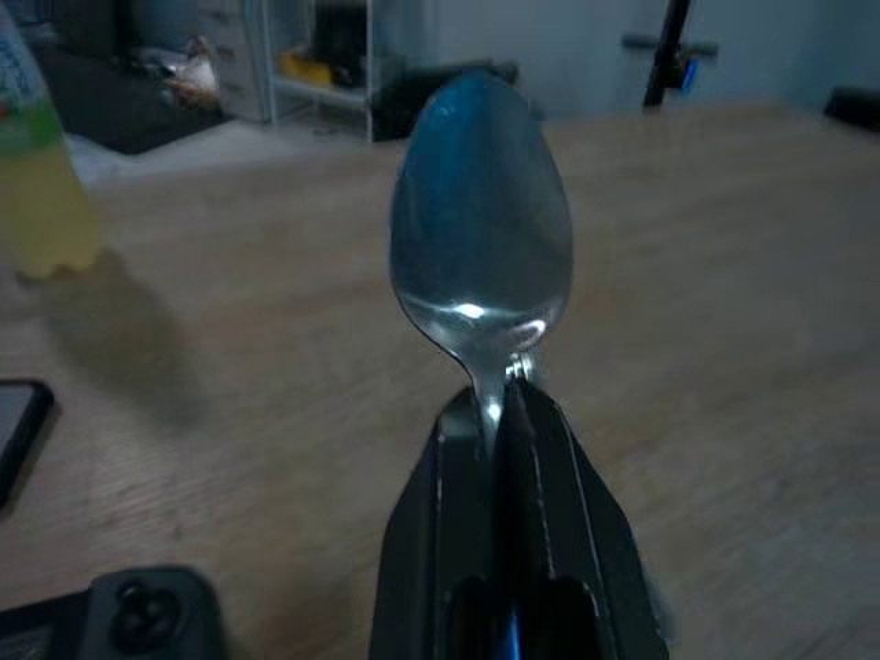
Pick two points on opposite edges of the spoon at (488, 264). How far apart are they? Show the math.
Actual size ≈ 3.8 cm
Opposite edges: (391, 264), (571, 264)
Size in pixels = 571 - 391 = 180 px
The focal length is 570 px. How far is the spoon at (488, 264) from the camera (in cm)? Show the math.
Distance from the camera = focal length · actual size / size in pixels = 570 · 3.8 / 180 = 12.0 cm
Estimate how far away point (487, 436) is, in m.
0.10
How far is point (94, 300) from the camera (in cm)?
34.7
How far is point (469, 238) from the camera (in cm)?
11.6
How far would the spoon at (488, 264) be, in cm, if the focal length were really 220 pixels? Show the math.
Distance from the camera = focal length · actual size / size in pixels = 220 · 3.8 / 180 = 4.6 cm
